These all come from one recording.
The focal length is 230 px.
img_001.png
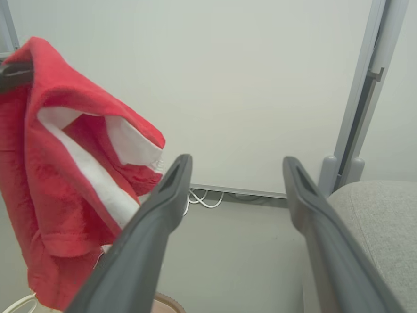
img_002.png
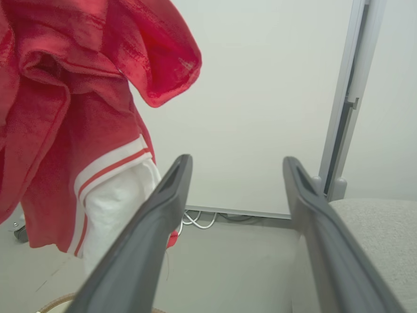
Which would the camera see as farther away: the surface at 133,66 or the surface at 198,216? surface at 198,216
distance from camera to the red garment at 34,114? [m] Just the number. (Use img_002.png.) 0.139
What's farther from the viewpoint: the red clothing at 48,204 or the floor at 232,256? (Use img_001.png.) floor
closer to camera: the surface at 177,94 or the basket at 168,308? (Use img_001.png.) basket at 168,308
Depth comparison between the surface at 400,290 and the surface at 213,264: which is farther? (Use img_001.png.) surface at 213,264
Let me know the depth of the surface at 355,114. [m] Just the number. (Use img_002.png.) 0.619
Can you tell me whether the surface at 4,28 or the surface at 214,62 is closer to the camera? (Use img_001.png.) surface at 214,62
